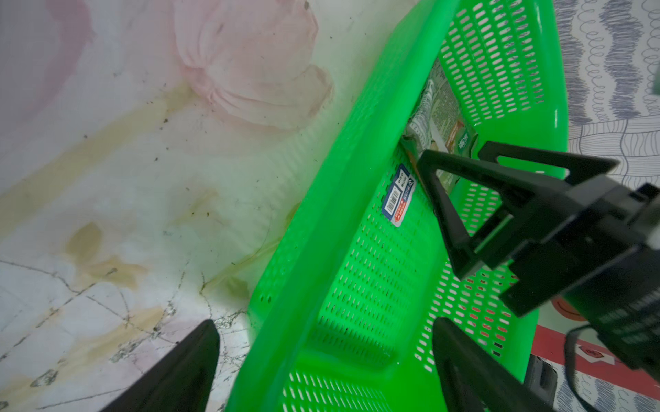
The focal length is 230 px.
Distance from the claw tips to the basket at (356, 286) is estimated at 0.126 m.
